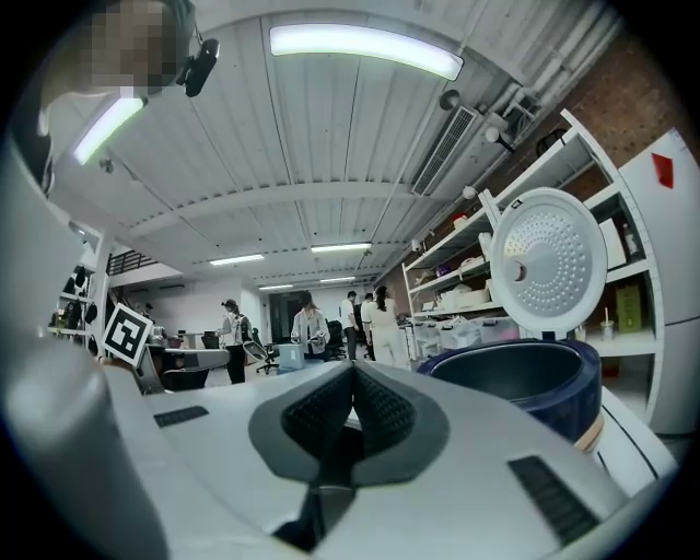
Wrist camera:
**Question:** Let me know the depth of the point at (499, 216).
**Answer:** About 42.5 in

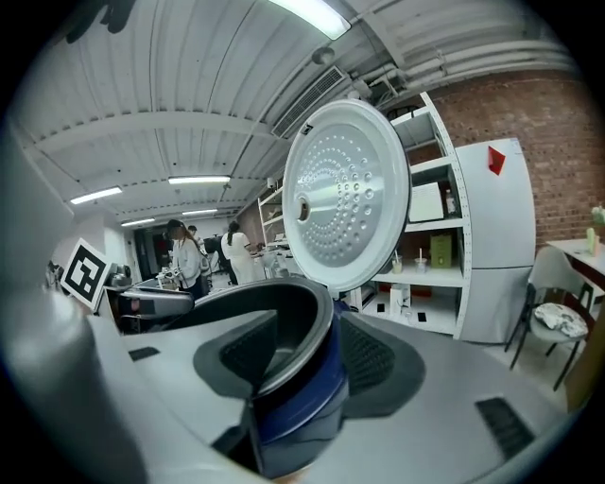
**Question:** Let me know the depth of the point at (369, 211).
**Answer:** About 5.7 in

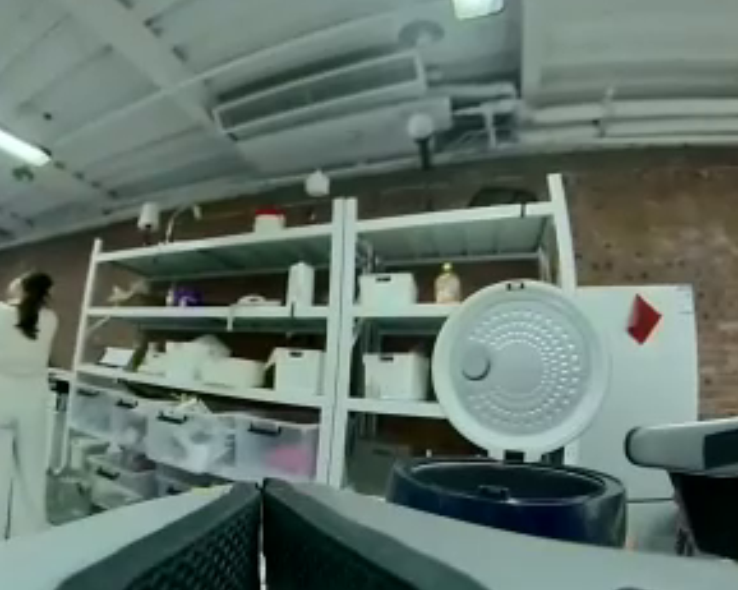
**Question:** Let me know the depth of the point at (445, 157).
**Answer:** About 96.3 in

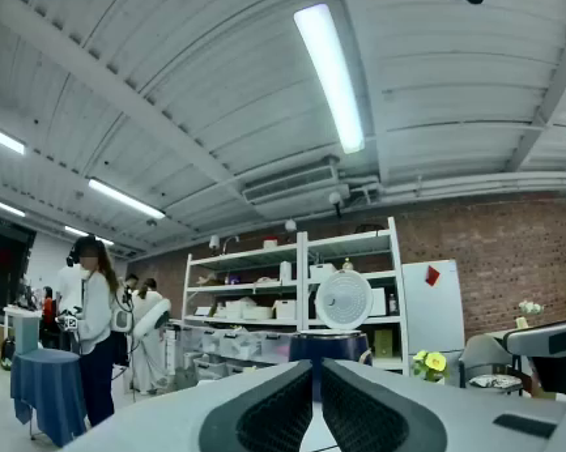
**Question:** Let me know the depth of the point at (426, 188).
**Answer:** About 82.4 in

